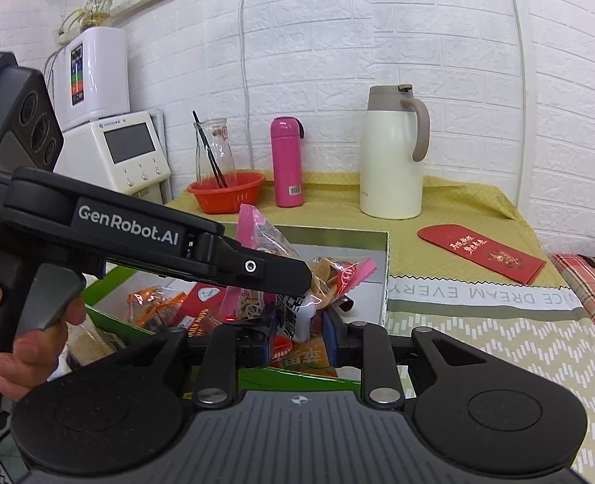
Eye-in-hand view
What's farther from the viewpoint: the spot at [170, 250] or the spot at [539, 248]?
The spot at [539, 248]
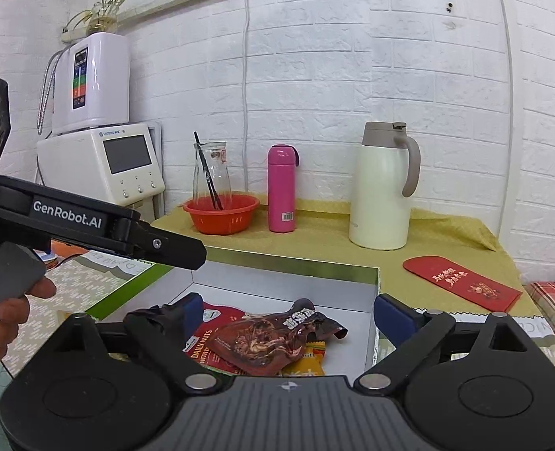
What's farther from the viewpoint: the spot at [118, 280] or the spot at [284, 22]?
The spot at [284, 22]
